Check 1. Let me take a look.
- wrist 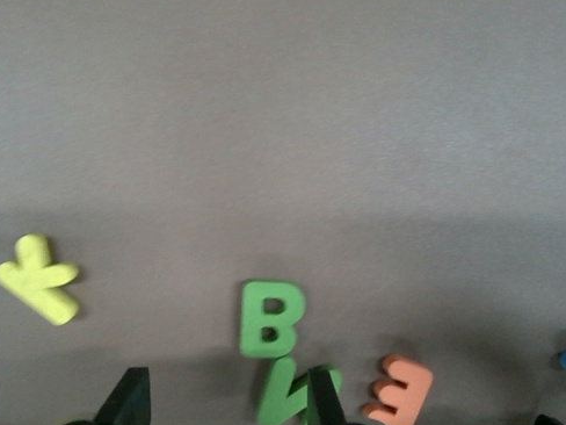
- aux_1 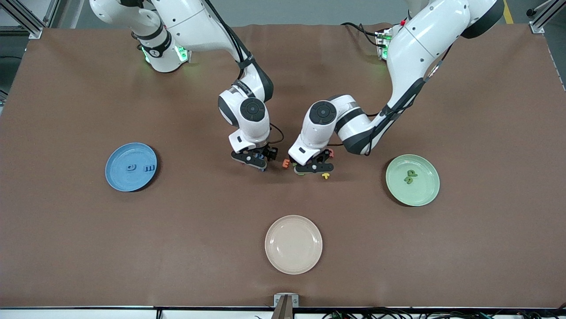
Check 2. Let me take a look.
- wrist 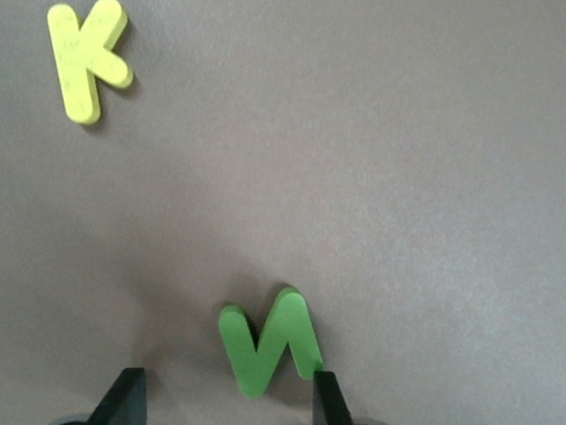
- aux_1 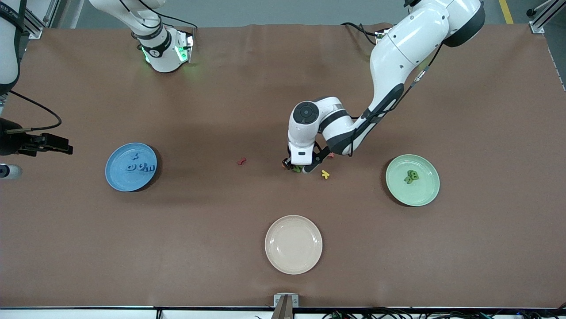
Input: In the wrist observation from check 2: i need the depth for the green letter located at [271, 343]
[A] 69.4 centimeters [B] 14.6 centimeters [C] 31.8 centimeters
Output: B
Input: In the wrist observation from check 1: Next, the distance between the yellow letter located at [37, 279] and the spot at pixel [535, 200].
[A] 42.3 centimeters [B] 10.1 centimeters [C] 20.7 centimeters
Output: C
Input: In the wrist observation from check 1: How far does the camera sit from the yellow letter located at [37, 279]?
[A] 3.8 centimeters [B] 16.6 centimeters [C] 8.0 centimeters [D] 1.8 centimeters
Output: B
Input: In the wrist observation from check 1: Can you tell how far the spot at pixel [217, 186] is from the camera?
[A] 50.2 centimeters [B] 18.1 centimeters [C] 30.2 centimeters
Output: B
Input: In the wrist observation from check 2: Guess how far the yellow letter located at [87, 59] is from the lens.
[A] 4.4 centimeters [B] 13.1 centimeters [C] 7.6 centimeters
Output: B
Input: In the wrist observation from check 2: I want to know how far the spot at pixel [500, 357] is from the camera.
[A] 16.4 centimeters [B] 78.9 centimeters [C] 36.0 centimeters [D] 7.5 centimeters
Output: A
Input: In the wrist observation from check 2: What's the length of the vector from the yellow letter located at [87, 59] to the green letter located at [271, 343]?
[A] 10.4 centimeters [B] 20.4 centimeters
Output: A
